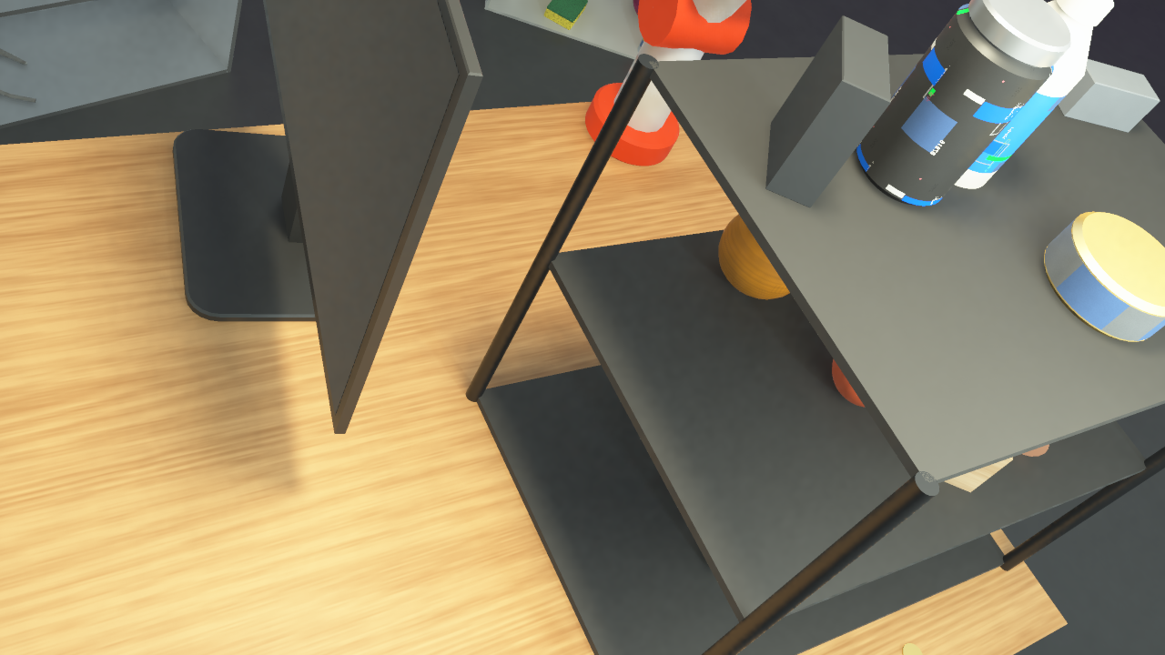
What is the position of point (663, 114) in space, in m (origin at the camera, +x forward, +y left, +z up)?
(1.203, -0.090, 0.238)

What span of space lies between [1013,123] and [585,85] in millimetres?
1817

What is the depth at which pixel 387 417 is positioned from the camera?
2.981ft

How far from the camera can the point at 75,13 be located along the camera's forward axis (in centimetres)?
197.8

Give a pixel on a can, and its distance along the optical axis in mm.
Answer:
[1109,276], 655 mm

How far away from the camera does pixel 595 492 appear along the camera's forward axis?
0.932 metres

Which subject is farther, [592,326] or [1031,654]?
[1031,654]

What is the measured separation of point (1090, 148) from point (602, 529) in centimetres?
48.9

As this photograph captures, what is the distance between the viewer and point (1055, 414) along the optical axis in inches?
24.12

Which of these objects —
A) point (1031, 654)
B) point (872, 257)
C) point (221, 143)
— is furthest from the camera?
point (1031, 654)

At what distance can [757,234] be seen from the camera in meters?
0.617

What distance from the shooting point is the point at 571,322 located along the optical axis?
1.050m

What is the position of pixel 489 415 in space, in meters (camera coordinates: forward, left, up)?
(0.940, 0.081, -0.076)

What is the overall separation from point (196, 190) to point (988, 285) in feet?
2.214

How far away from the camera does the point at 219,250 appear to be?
0.936 metres

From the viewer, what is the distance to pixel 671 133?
4.047ft

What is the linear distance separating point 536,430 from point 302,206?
0.905ft

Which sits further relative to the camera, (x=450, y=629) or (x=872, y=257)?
(x=450, y=629)
